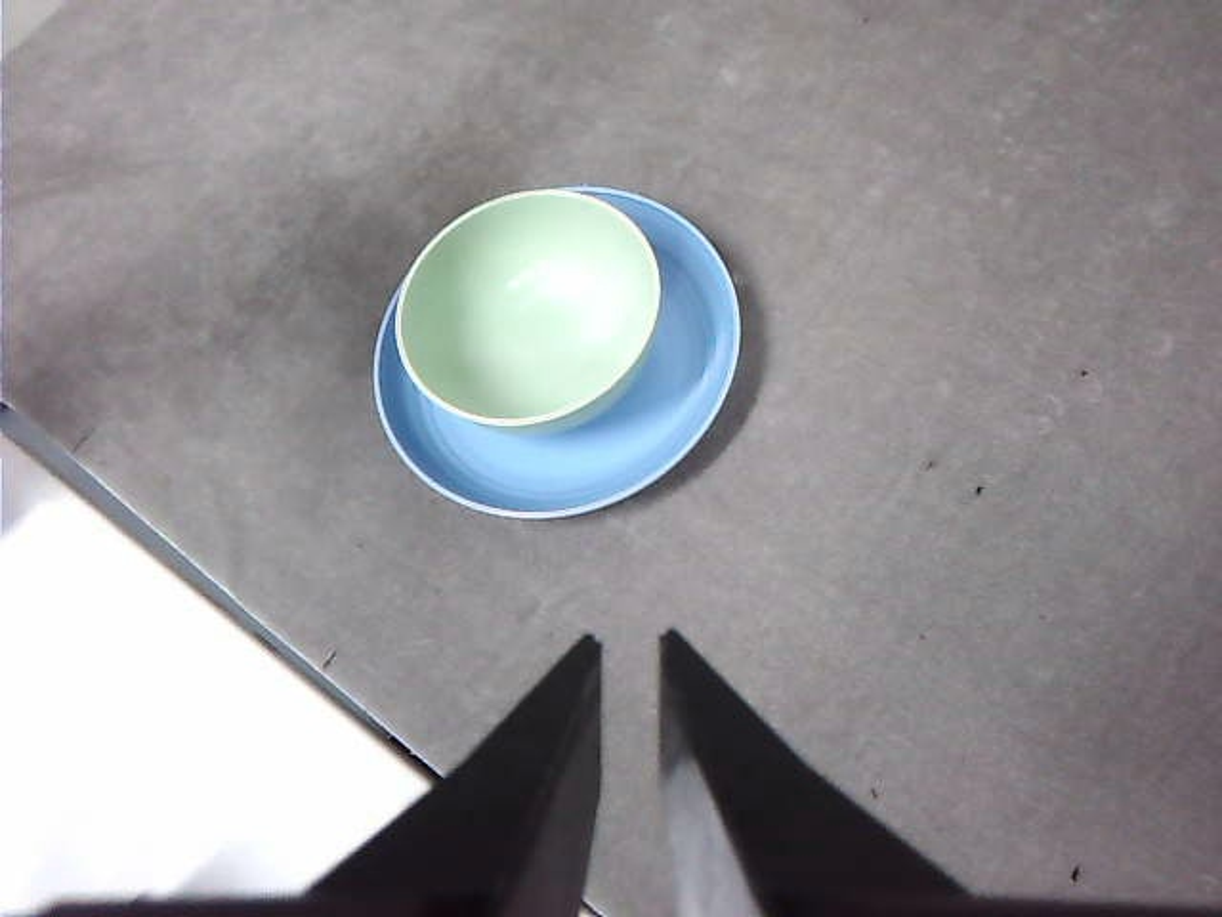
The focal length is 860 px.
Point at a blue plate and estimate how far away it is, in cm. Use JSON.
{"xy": [503, 472], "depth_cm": 45.8}
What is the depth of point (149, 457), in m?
0.508
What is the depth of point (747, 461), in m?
0.440
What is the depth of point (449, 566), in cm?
44.8
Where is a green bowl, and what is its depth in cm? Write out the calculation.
Position in the image: (527, 304)
Opposite edges: (398, 308), (657, 308)
Size in pixels = 657 - 398 = 259 px
Actual size ≈ 13.8 cm
Distance from the camera = focal length * actual size / size in pixels = 860 * 13.8 / 259 = 45.8 cm
